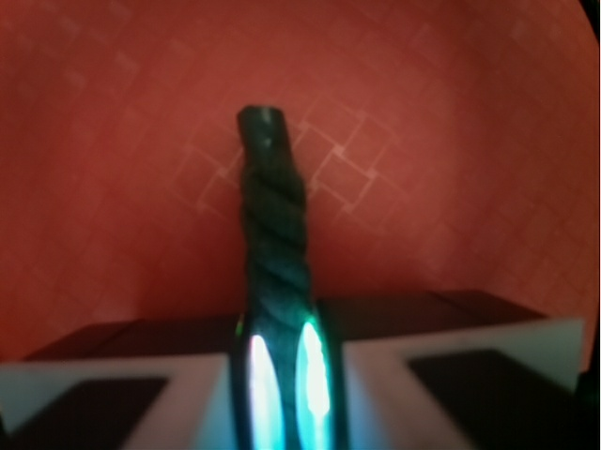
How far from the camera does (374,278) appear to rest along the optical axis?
72mm

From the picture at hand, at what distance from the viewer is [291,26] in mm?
66

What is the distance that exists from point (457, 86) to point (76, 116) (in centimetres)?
8.7

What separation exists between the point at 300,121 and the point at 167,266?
0.147 feet

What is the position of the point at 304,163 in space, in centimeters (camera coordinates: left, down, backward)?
(-0.4, -1.5, -6.9)

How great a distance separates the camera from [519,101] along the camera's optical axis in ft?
0.224

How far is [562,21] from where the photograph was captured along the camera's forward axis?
0.217 ft

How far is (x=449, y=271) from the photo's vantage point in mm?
72

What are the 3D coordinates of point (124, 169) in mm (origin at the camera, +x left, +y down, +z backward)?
(36, -14, -69)

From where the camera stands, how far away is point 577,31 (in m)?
0.066

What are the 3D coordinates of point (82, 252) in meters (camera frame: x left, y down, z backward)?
(0.048, 0.005, -0.070)

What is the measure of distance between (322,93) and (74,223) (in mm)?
64

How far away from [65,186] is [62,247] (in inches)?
0.57

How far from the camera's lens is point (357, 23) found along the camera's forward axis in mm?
66

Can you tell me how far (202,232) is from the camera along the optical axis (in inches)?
2.77

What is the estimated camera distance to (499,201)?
0.231 feet

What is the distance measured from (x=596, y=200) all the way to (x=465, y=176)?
0.038 metres

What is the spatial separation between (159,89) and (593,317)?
0.123 meters
